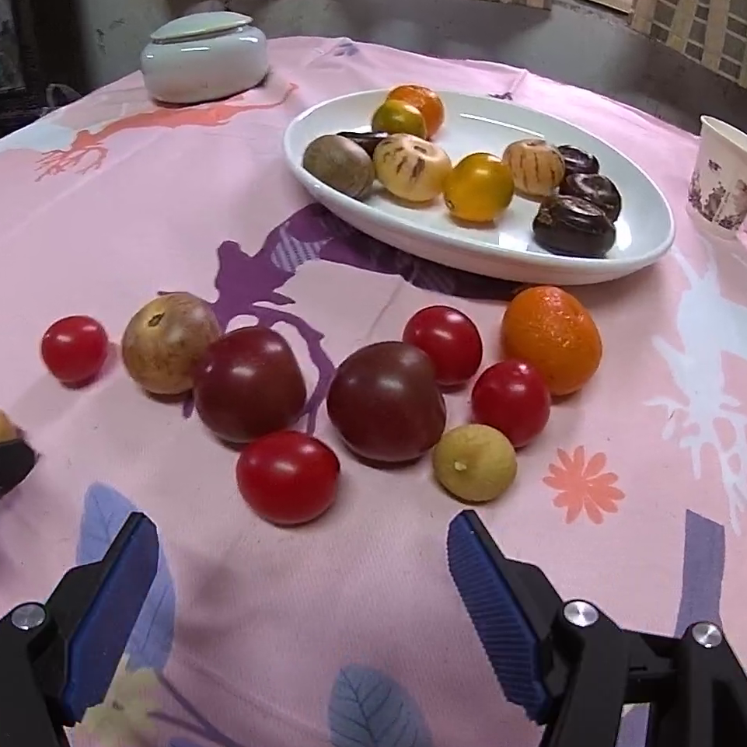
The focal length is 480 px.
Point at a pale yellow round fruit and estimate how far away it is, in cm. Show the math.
Location: (473, 463)
Endpoints: (446, 492), (503, 434)
Span in the image = √((503 − 446)² + (492 − 434)²) = 81 px
Real span ≈ 2.6 cm
Depth = focal length × real span / span in the image = 480 × 2.6 / 81 = 15.4 cm
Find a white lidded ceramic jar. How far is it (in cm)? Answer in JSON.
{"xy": [205, 63], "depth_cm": 37.5}
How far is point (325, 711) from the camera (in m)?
0.12
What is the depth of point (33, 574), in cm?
14.1
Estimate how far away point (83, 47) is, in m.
1.08
